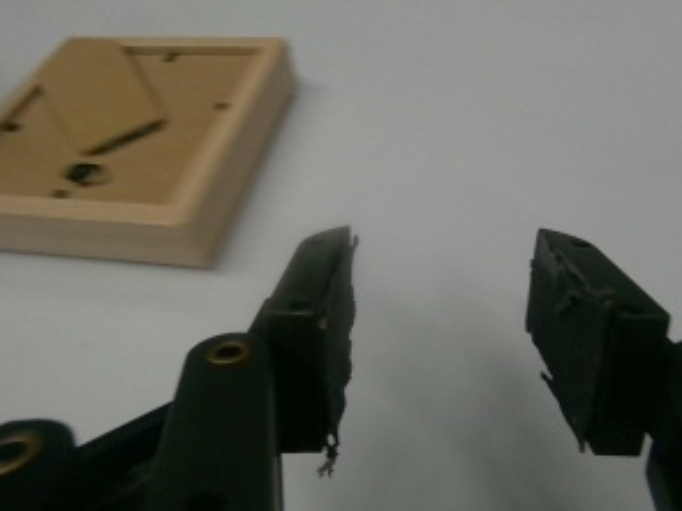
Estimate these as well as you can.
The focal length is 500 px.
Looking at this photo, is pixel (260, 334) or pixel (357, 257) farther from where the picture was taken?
pixel (357, 257)
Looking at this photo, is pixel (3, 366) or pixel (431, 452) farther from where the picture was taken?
pixel (3, 366)
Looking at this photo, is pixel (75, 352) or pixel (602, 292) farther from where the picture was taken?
pixel (75, 352)
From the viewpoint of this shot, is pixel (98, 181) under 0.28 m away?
yes
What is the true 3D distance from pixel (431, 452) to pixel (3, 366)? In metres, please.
0.151
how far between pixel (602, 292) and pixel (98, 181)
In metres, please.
0.188
